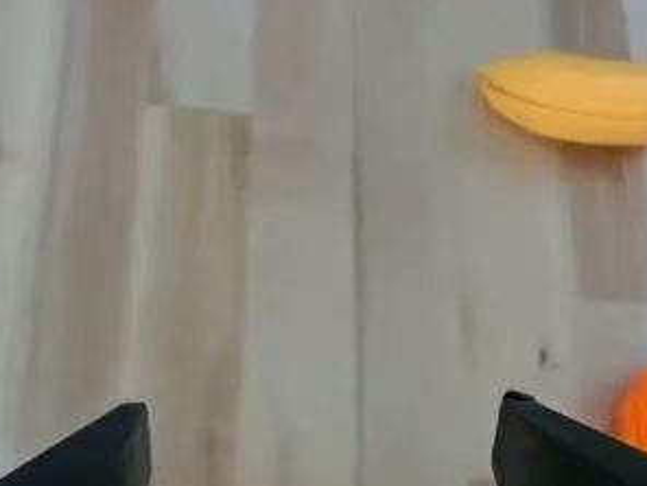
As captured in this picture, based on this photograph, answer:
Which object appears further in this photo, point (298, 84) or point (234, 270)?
point (298, 84)

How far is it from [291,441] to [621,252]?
0.540ft

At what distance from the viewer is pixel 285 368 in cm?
26.6

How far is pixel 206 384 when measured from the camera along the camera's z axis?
25.7 centimetres

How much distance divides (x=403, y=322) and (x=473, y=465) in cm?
6.0

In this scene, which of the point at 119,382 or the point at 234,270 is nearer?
the point at 119,382

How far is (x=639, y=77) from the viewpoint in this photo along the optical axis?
0.309 meters

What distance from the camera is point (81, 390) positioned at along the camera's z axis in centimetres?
24.6

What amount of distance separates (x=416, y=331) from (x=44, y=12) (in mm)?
206

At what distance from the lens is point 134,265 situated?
10.55 inches

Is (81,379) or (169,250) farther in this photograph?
(169,250)

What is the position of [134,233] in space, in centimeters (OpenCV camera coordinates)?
(-7.4, -0.4, 27.3)

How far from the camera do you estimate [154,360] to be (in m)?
0.256

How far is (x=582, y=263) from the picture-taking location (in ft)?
1.015

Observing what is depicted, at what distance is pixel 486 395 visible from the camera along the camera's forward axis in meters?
0.279

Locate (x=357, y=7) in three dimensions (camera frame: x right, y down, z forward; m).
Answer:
(0.014, -0.106, 0.335)

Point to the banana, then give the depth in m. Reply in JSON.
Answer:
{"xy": [591, 97], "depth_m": 0.305}

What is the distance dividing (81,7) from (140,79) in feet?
0.143
